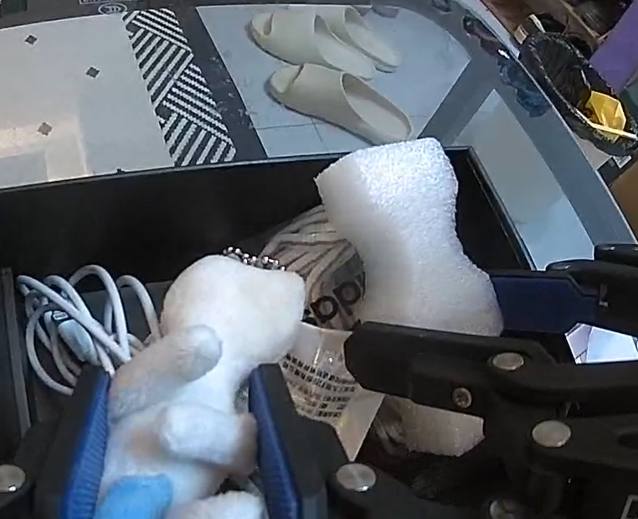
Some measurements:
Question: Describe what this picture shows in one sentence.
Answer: Black grippers with blue pads reach into an open black box holding a white plush toy, a piece of white foam, a coiled white cable and some packaging, with pale slippers visible on the floor beyond.

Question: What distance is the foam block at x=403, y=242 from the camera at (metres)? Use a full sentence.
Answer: The camera is separated from the foam block at x=403, y=242 by 0.139 m.

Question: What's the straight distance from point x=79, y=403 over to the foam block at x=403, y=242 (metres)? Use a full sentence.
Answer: The real-world distance between point x=79, y=403 and the foam block at x=403, y=242 is approximately 0.091 m.

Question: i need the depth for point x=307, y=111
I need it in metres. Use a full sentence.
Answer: Point x=307, y=111 sits 0.898 m from the camera.

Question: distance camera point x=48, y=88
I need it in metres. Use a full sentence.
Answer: The camera depth at point x=48, y=88 is 0.735 m.

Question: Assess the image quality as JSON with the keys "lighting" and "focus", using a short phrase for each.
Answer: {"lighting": "adequate indoor light", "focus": "slightly soft"}

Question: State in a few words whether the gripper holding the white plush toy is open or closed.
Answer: Partly open, around the toy

